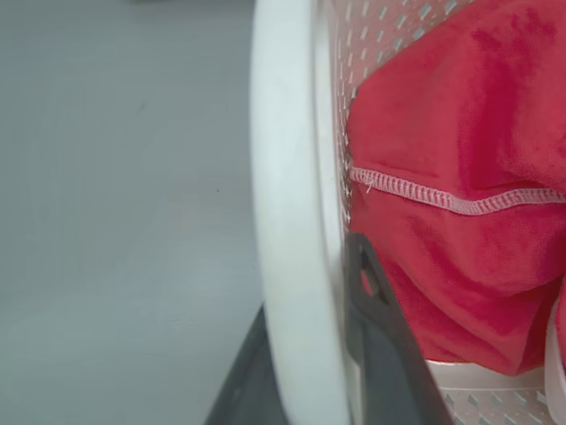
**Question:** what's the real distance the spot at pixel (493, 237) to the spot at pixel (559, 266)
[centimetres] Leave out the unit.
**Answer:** 2.6

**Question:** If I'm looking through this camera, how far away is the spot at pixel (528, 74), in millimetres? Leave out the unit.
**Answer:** 130

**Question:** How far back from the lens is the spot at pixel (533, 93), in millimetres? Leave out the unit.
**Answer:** 129

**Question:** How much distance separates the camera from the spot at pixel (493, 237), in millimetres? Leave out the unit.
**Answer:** 144

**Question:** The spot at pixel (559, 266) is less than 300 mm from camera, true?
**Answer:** yes

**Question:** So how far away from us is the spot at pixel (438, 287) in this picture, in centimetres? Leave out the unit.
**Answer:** 15.0

